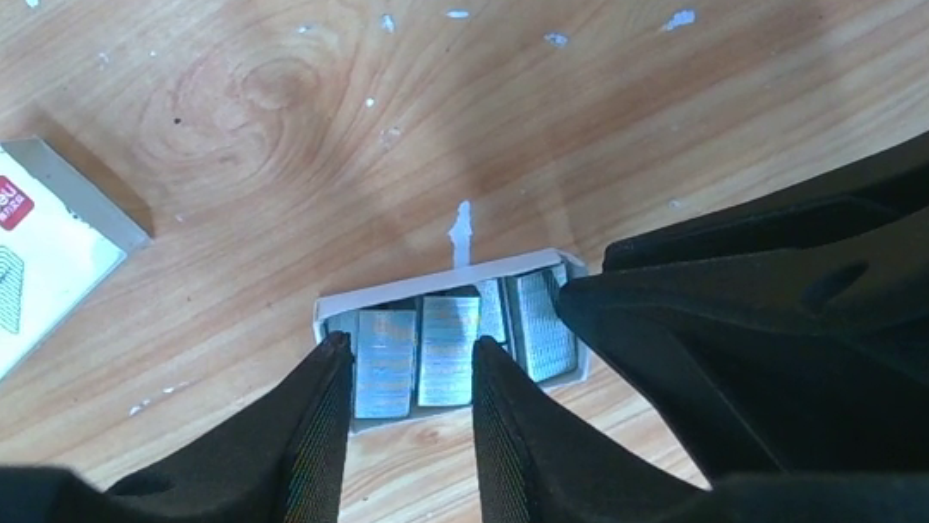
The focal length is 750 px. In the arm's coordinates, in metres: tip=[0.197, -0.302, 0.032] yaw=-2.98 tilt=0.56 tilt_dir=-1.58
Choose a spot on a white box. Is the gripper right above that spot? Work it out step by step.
White box: pixel (26, 236)
Spot straight below the gripper: (405, 329)
Error right in the picture ≈ -0.072 m
Error up in the picture ≈ 0.022 m
Picture right, in the arm's axes = (cos(yaw), sin(yaw)) = (cos(-2.98), sin(-2.98)) = (-0.987, -0.161)
Picture up, in the arm's axes = (-sin(yaw), cos(yaw)) = (0.161, -0.987)
Move = error right * picture right + error up * picture up = -0.072 * (-0.987, -0.161) + 0.022 * (0.161, -0.987) = (0.075, -0.010) m
Target = tip + move = (0.197, -0.302) + (0.075, -0.010) = (0.272, -0.312) m
Length of the move = sqrt(0.075^2 + (-0.010)^2) = 0.076 m
Lined up (within 0.02 m)? 0.076 >= 0.02, so no
